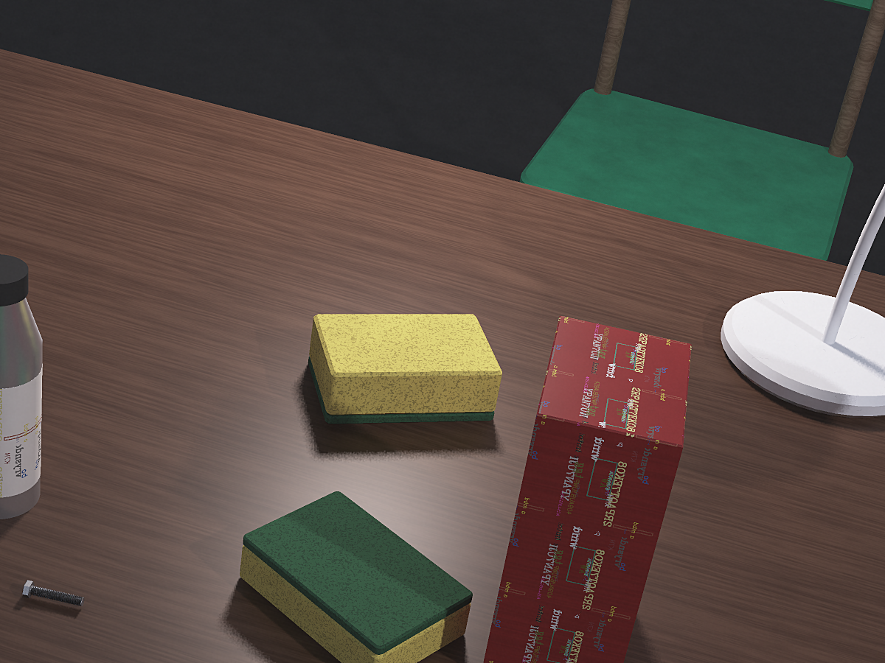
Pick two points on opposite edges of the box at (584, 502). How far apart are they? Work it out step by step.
Actual size ≈ 6.7 cm
Endpoints: (521, 488), (662, 519)
Size in the image = √((662 - 521)² + (519 - 488)²) = 144 px
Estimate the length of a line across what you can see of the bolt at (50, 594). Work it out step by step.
Actual size ≈ 3.2 cm
Endpoints: (22, 587), (83, 603)
Size in the image = √((83 - 22)² + (603 - 587)²) = 63 px
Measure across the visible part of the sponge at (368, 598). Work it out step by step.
Actual size ≈ 11.2 cm
Endpoints: (269, 522), (437, 650)
Size in the image = √((437 - 269)² + (650 - 522)²) = 211 px
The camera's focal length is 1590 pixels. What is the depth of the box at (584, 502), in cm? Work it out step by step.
Distance from the camera = focal length × actual size / size in the image = 1590 × 6.7 / 144 = 74.0 cm
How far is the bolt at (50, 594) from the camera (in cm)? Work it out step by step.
Distance from the camera = focal length × actual size / size in the image = 1590 × 3.2 / 63 = 80.8 cm
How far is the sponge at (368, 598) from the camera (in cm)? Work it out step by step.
Distance from the camera = focal length × actual size / size in the image = 1590 × 11.2 / 211 = 84.4 cm
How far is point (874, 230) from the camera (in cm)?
106.1
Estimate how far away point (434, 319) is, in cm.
103.0
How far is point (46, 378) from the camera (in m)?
0.976
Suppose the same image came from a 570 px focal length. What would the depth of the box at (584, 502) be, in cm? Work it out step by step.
Distance from the camera = focal length × actual size / size in the image = 570 × 6.7 / 144 = 26.5 cm
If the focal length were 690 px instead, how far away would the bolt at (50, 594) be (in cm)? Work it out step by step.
Distance from the camera = focal length × actual size / size in the image = 690 × 3.2 / 63 = 35.0 cm
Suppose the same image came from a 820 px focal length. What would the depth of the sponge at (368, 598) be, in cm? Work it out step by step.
Distance from the camera = focal length × actual size / size in the image = 820 × 11.2 / 211 = 43.5 cm
